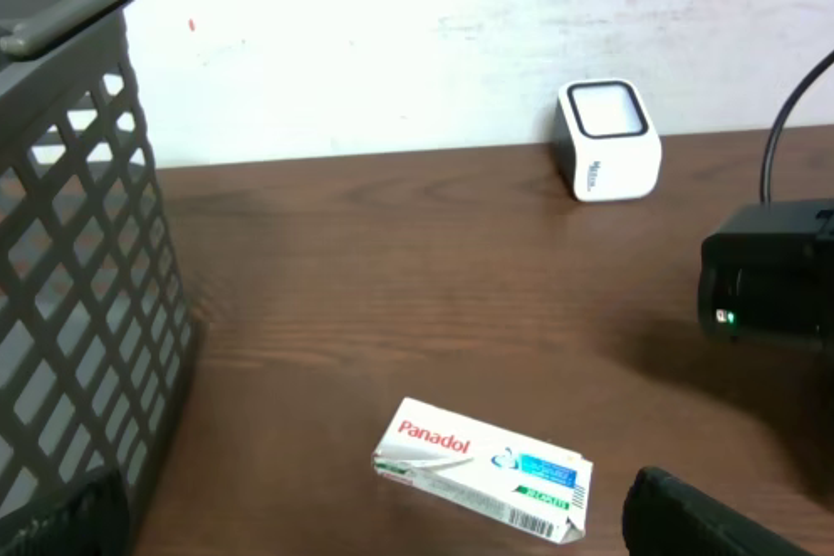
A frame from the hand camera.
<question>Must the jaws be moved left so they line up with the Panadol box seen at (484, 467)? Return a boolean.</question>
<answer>false</answer>
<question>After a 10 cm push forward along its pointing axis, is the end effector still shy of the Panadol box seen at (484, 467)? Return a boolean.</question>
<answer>true</answer>
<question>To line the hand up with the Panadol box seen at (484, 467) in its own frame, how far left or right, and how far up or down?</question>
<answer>right by 6.6 cm and down by 16.6 cm</answer>
